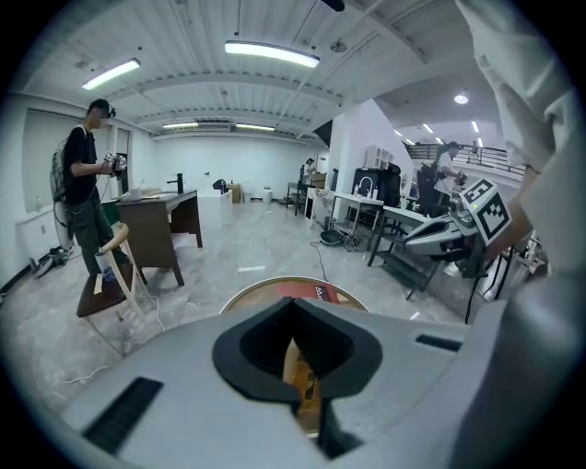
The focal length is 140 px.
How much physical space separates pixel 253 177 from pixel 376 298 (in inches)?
236.76

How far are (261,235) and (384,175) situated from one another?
2.430m

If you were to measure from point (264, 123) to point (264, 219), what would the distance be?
374.7 centimetres

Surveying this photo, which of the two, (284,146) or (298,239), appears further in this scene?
(284,146)

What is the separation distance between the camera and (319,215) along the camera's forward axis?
295.0 centimetres

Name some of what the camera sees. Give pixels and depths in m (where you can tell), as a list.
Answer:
- container (266, 291): 0.601 m
- person (85, 201)

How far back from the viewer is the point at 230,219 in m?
3.030

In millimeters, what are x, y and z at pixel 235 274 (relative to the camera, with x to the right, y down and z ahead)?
(-596, 413, 1353)

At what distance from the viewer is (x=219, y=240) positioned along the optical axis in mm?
1994

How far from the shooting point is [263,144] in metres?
5.228

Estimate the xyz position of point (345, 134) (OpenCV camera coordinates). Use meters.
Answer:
(1.079, -2.076, 2.393)

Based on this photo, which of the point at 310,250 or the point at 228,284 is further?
the point at 310,250

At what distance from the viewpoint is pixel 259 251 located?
185.9cm

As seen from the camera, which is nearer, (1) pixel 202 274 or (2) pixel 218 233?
(1) pixel 202 274

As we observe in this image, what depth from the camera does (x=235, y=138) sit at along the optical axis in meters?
4.809

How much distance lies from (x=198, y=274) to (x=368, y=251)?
2451mm

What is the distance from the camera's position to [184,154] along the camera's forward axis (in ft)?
14.145

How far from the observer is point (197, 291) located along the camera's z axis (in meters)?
1.044
